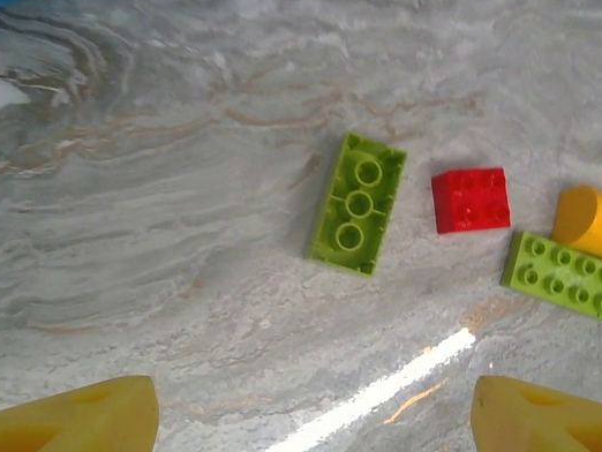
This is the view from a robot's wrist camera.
Test item: indicate whether the red square is located left or right of the gripper.
(A) right
(B) left
-> A
What left-right shift would put the TCP in line with the green plate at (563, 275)?
(A) left by 5.3 inches
(B) right by 5.3 inches
-> B
Determine the left-right offset of the green brick from the fingertips.
(A) left by 0.9 inches
(B) right by 0.9 inches
-> B
Please tell me the depth of the red square as seen from the camera.
(A) 9.0 inches
(B) 40.8 inches
(C) 87.1 inches
(D) 19.1 inches
-> A
